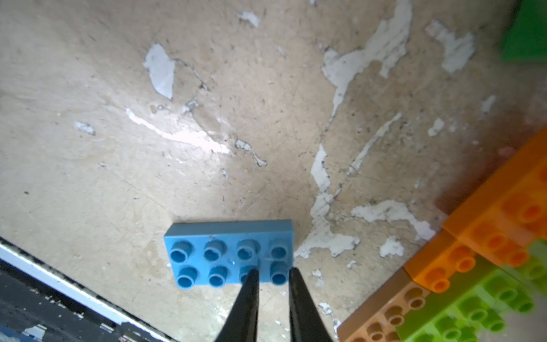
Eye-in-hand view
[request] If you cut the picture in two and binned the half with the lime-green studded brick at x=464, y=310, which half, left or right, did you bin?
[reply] right
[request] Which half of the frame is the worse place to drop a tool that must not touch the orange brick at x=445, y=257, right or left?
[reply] right
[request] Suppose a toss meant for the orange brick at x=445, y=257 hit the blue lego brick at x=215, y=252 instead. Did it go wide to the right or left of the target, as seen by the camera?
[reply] left
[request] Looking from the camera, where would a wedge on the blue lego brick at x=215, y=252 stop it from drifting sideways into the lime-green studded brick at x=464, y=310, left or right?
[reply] right
